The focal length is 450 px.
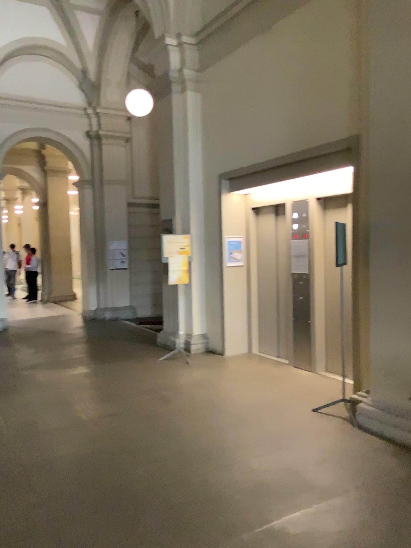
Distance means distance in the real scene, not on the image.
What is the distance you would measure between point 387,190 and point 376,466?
6.93ft

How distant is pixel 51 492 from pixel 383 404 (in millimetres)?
2650

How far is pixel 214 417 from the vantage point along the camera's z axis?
4.22 metres

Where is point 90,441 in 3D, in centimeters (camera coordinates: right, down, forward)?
(-95, 144, 376)

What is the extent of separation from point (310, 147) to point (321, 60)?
95 cm

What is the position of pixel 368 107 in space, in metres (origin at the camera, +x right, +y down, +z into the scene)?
(1.41, -1.38, 3.90)

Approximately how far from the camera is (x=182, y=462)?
3365 millimetres

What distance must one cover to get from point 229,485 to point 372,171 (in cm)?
274

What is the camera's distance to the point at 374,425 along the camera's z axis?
375 cm

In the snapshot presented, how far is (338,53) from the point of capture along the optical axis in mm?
4680

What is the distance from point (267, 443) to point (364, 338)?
129 centimetres

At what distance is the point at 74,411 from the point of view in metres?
4.44

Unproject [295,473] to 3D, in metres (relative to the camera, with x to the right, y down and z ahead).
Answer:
(0.63, 1.43, 3.17)

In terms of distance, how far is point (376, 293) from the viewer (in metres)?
3.86

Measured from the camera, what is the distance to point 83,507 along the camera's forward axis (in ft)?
9.22

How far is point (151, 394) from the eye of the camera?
16.0 feet

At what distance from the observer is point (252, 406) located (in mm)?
4480
